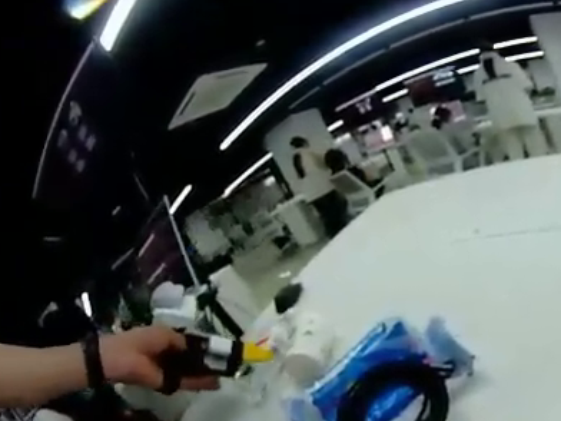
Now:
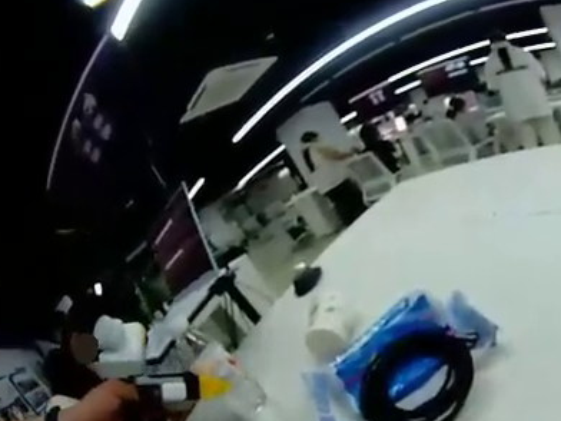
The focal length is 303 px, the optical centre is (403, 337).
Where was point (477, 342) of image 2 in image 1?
[453, 372]
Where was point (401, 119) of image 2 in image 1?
[387, 128]
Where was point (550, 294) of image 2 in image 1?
[530, 318]
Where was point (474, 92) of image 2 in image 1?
[461, 101]
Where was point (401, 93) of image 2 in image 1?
[388, 102]
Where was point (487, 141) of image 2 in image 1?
[473, 150]
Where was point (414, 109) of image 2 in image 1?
[400, 118]
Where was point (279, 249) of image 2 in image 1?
[264, 259]
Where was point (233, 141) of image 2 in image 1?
[221, 148]
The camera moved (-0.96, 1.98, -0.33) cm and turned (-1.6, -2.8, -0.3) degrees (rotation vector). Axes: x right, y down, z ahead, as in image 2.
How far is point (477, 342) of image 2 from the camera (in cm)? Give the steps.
Match in image 1: (453, 372)
Lens distortion: small
Corrected for the turn = (453, 372) rotated by (1.6, 2.8, 0.3) degrees = (468, 364)
Shift in y = 364 - 342 = 22 px
Pixels from centre = 364 - 337 = 27 px
Depth = (focal length × move down - pixels from centre × move ahead) / shift = (303 × 1.98 - 27 × (-0.33)) / 22 = (599.94 - (-8.91)) / 22 = 608.85 / 22 = 27.7 cm
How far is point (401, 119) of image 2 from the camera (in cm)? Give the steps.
Match in image 1: (387, 128)
Lens distortion: too large to triangulate
Depth by eye ≈ 283.6 cm
